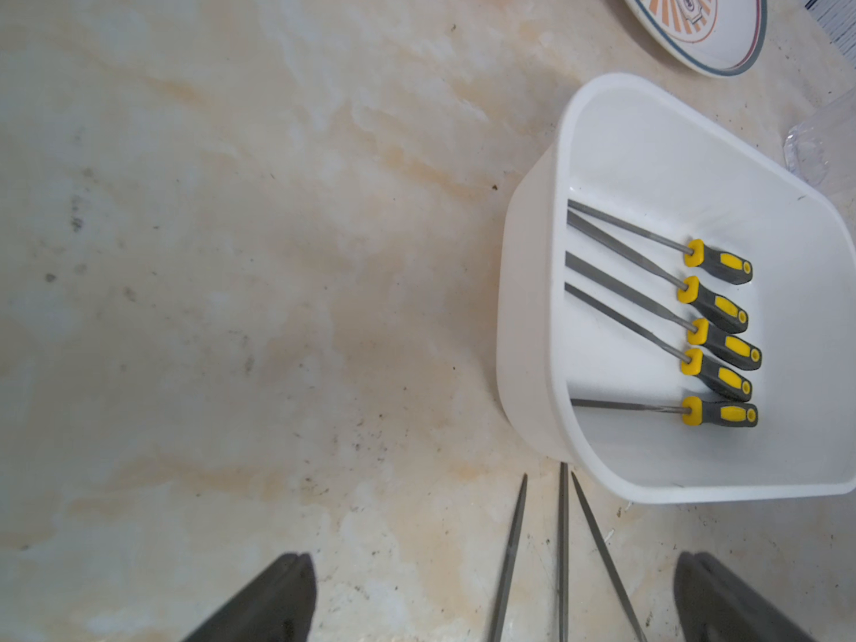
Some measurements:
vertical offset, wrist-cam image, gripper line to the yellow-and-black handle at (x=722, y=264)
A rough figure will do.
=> up by 11 mm
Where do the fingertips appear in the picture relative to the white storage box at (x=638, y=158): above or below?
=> below
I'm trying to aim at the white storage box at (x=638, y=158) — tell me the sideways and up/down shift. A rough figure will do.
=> right by 83 mm, then up by 74 mm
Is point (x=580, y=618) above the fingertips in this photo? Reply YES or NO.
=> NO
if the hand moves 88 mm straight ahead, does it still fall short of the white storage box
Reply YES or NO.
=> YES
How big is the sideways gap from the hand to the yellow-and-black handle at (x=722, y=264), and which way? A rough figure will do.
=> right by 163 mm
